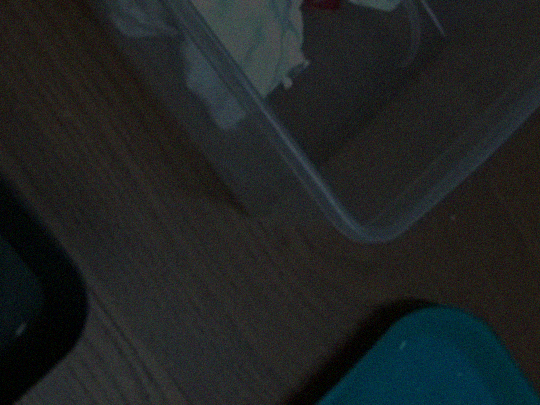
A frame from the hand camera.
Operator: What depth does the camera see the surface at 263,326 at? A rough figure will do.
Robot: around 37 cm
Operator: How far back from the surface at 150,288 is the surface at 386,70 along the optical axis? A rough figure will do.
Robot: around 7 cm
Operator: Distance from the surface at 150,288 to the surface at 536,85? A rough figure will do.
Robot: around 19 cm
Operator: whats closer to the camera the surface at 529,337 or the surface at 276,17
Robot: the surface at 276,17
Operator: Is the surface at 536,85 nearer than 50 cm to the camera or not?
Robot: yes
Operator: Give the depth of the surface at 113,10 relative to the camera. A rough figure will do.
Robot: around 33 cm
